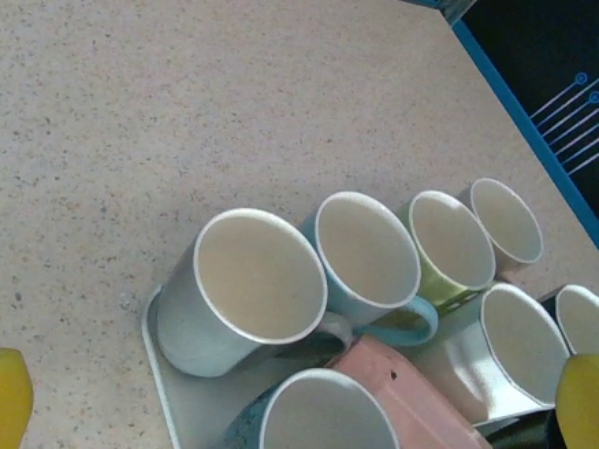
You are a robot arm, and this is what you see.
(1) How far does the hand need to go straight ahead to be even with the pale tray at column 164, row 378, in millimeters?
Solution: 172 mm
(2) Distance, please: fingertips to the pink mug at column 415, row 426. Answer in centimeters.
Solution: 25.5 cm
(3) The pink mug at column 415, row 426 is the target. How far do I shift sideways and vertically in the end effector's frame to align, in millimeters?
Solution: 73 mm right, then 195 mm down
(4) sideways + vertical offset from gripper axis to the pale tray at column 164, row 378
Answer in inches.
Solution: 3.1 in left, then 7.3 in down
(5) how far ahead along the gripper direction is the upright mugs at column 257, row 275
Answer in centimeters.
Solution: 19.7 cm
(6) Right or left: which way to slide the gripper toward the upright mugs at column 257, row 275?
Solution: left
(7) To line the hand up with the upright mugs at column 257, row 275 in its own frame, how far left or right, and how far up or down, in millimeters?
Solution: 21 mm left, then 124 mm down
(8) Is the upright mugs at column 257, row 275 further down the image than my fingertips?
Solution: no
